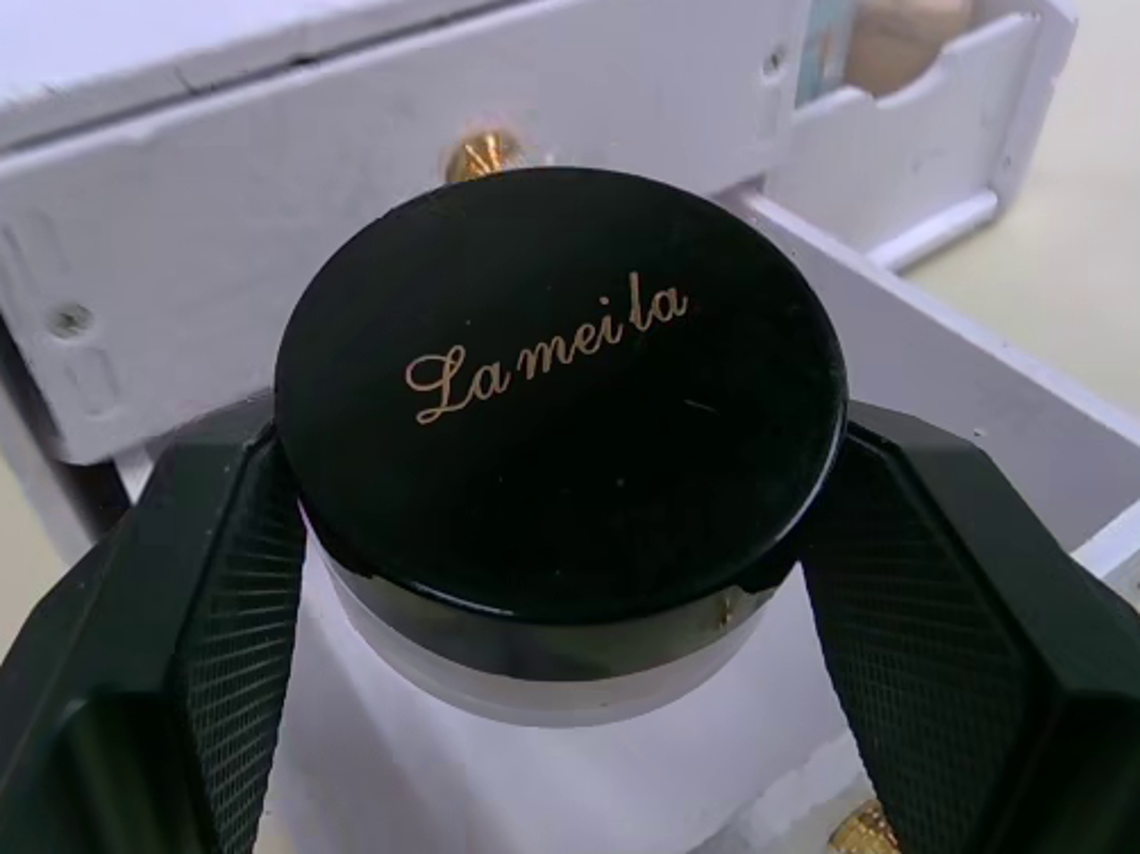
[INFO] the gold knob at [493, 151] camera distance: 14.4 centimeters
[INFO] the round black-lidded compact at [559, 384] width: 5.0 centimeters
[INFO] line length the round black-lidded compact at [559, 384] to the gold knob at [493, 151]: 7.0 centimeters
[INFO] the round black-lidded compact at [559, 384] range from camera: 8.2 centimeters
